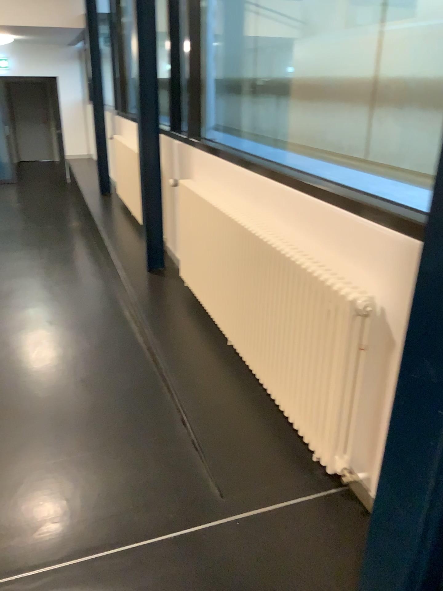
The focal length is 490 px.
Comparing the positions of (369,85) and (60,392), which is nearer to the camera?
(369,85)

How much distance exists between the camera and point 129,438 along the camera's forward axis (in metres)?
2.27

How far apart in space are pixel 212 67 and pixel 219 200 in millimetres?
1449

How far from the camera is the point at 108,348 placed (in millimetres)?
3201

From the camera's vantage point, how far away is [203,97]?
3.90 metres

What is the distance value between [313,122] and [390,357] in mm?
1266

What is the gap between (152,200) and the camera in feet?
13.1

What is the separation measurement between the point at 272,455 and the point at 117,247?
3.22m

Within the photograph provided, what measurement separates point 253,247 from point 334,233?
0.55 m

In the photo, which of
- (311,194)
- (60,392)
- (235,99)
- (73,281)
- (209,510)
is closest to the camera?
(209,510)

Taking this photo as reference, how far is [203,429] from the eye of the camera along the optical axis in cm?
229

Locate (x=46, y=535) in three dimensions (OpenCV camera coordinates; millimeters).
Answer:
(-616, 870, 1730)

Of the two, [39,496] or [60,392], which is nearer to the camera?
[39,496]

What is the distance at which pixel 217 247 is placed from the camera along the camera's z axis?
9.43 feet

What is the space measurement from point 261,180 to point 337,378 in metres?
1.10

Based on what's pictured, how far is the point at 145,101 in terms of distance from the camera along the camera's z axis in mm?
3777

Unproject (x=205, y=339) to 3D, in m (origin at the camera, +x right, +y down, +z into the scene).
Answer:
(-0.10, 0.31, 3.07)

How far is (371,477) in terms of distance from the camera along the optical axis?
73.5 inches

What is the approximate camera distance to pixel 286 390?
2.17 metres

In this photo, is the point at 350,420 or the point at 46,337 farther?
the point at 46,337

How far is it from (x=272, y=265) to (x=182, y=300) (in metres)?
1.50

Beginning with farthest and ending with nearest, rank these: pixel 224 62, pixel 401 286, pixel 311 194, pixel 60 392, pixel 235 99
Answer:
pixel 224 62, pixel 235 99, pixel 60 392, pixel 311 194, pixel 401 286

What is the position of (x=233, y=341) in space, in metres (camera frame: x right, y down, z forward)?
(0.07, 0.30, 2.79)
